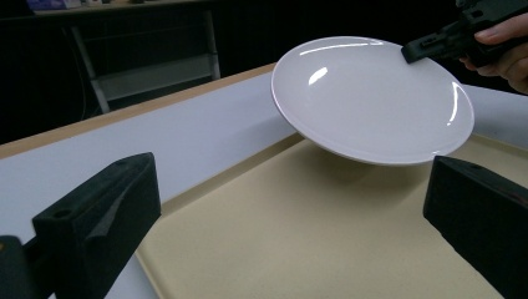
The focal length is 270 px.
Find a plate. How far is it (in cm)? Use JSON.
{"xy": [374, 99], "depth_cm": 30.5}
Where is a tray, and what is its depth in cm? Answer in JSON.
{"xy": [324, 243], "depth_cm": 22.6}
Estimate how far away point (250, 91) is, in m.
0.519
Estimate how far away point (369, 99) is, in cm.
30.5
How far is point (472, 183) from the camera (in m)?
0.071
